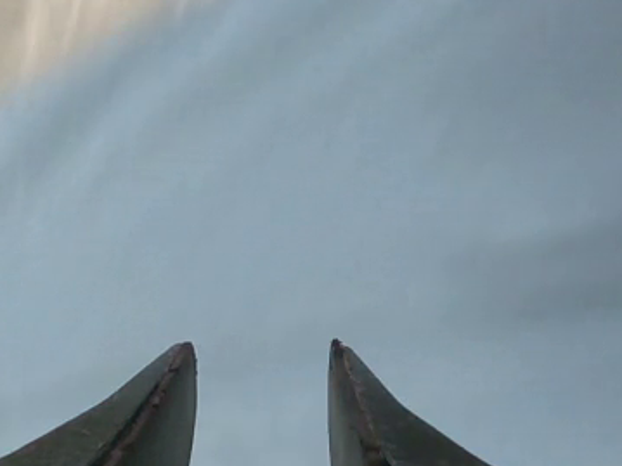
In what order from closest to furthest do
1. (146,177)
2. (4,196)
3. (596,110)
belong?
(596,110), (146,177), (4,196)

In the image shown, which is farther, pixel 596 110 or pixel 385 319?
pixel 385 319

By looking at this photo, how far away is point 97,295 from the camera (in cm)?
31.1

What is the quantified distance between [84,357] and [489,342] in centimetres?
18.7

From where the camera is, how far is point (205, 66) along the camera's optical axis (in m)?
0.280

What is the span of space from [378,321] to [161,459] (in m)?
0.171

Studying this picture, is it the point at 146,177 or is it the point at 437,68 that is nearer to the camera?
the point at 437,68

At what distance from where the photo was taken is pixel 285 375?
0.947 ft

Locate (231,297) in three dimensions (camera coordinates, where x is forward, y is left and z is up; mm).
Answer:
(291, 34, -28)

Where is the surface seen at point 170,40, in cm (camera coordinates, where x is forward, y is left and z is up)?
(28.3, 5.8, 7.9)

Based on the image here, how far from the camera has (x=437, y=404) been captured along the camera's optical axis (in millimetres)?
271

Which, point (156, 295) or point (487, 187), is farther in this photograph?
point (156, 295)

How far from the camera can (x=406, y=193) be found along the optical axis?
0.263 meters

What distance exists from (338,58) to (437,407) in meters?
0.142

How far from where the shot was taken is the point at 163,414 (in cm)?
11.2

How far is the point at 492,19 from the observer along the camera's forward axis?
246 millimetres

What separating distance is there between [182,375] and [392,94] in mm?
162

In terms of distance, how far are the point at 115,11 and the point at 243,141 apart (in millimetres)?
79

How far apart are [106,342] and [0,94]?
0.408ft

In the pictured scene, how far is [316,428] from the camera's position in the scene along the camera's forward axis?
28.8 cm

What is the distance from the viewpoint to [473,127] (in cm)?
25.3

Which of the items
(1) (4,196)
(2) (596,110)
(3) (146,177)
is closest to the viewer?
(2) (596,110)

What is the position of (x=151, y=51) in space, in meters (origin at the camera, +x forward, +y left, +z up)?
(0.287, 0.067, 0.076)
